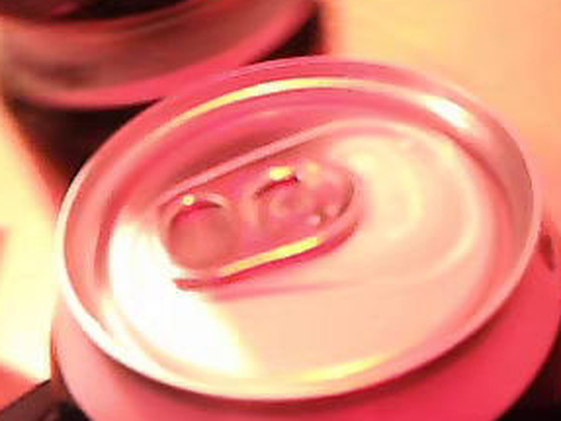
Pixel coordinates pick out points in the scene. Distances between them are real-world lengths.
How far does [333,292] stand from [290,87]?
34mm

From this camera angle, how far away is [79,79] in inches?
5.44

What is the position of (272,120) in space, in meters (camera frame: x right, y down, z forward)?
(-0.001, -0.012, 0.113)

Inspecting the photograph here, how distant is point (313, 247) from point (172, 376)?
0.068 ft

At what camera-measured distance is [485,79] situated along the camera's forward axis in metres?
0.29

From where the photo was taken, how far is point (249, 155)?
10.9cm

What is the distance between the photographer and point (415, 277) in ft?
0.30

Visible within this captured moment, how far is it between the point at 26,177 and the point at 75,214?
0.20 meters

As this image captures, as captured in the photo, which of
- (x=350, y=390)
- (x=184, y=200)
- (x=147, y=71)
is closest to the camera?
(x=350, y=390)

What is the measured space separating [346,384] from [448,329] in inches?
0.46

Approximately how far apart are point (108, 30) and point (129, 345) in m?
0.06

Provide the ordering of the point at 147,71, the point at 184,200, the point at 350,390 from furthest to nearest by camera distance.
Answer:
the point at 147,71
the point at 184,200
the point at 350,390

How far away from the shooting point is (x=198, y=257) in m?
0.10

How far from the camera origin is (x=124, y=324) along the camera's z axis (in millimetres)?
95

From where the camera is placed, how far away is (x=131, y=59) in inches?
5.28

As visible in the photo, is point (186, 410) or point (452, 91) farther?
point (452, 91)

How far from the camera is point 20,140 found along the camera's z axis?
0.16m

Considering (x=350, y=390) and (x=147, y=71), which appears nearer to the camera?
(x=350, y=390)

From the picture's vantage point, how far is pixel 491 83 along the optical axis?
286mm

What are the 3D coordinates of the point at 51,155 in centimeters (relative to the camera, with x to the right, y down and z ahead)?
(-3.9, -0.9, 15.3)

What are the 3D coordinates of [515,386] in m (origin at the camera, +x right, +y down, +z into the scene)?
(0.024, 0.018, 0.090)
